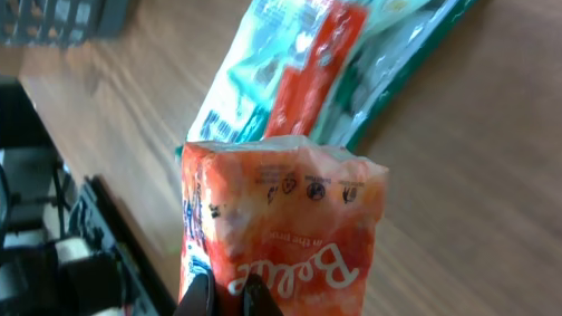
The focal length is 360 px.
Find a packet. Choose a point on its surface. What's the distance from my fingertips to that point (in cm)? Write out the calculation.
Where the fingertips would meet: pixel (228, 292), depth: about 9.5 cm
Packet: pixel (283, 194), depth: about 9.5 cm
Forward = object depth - fingertip depth = 9.5 - 9.5 = 0.0 cm
Right of the fingertips: about 1.4 cm
Down from the fingertips: about -2.5 cm
Straight-line distance = sqrt(forward^2 + right^2 + down^2) = sqrt(0.0^2 + 1.4^2 + (-2.5)^2) = 2.9 cm
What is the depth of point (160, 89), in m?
0.38
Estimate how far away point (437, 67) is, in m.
0.19
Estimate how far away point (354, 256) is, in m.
0.10
